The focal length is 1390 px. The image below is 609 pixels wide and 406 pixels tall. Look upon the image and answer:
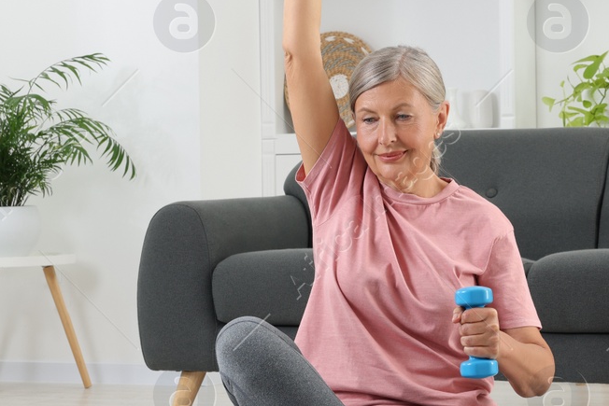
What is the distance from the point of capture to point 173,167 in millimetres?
4491

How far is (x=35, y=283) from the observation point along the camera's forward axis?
4.67 m

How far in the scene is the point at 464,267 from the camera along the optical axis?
2.00m

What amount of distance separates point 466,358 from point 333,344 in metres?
0.20

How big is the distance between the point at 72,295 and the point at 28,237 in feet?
1.07

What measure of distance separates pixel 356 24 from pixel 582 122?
0.99 m

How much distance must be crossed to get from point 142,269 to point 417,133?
1.37 m

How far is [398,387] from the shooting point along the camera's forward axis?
6.64ft

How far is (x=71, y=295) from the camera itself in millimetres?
4631

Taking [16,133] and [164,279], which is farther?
[16,133]

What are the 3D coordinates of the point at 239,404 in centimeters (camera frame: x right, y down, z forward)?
(-9, 29, 202)

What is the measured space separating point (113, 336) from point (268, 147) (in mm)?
847

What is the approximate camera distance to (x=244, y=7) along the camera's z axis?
486cm

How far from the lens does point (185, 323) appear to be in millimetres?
3180

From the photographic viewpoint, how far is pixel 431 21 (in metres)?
4.96

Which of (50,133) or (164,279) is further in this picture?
(50,133)

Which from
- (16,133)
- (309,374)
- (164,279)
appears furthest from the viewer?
(16,133)

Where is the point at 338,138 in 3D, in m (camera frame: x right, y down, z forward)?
(0.05, -0.10, 2.09)

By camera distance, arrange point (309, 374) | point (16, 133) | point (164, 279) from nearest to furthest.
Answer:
1. point (309, 374)
2. point (164, 279)
3. point (16, 133)

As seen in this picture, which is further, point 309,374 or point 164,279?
point 164,279

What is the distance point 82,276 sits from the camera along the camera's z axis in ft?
15.1

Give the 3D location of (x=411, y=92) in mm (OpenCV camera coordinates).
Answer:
(154, -158, 1994)

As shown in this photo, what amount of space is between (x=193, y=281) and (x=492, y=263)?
1.28 m
